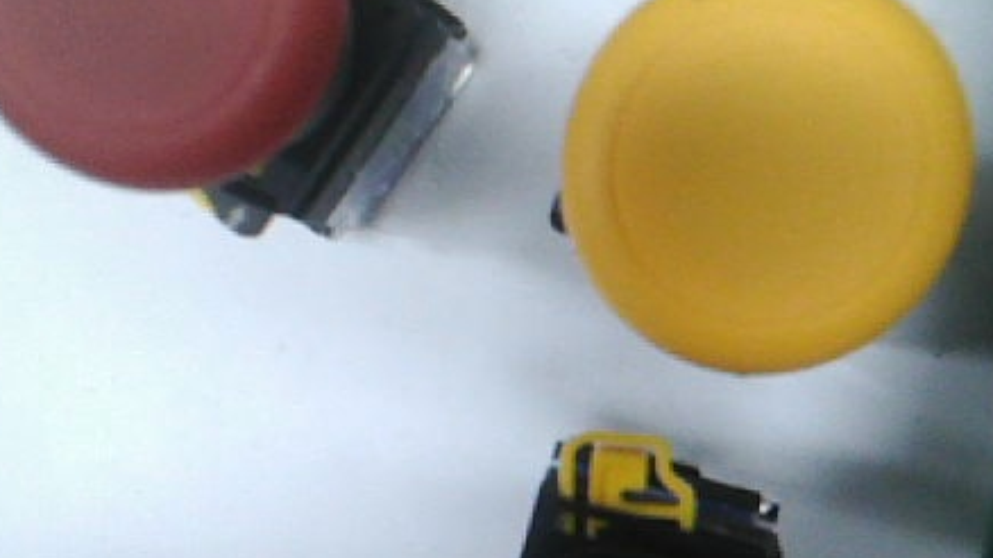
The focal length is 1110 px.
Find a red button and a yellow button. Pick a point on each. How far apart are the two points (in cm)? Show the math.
Red button: at (157, 53), depth: about 10.4 cm
Yellow button: at (767, 157), depth: about 10.3 cm
Gap in the image plane: about 5.8 cm
Depth gap = 10.4 - 10.3 = 0.1 cm
Straight-line distance = sqrt(gap in the image plane^2 + depth gap^2) = sqrt(5.8^2 + 0.1^2) = 5.8 cm
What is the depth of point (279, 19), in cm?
10.3
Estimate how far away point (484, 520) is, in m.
0.189
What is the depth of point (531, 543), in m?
0.129
